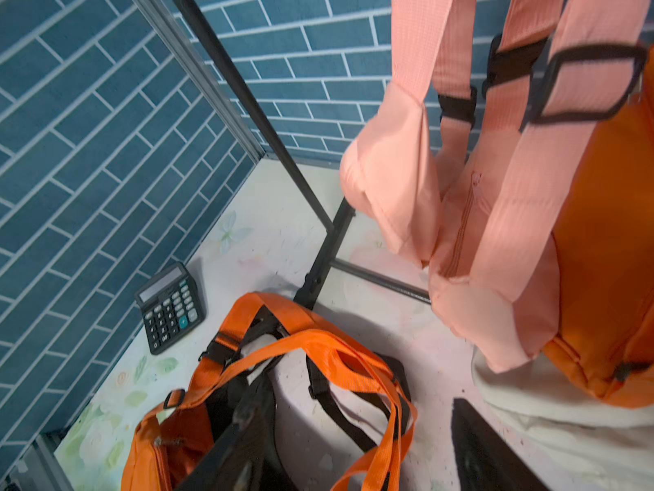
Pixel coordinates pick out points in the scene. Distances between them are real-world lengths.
**Pixel [119, 221] and pixel [34, 462]: distance?**
17.1 in.

**Quick check: how far is pixel [234, 159] from pixel [40, 308]?**
18.8 in.

**What's the depth to pixel [119, 221]?**
23.5 in.

**From where this photo was taken, how far away is pixel [246, 133]?**
29.7 in.

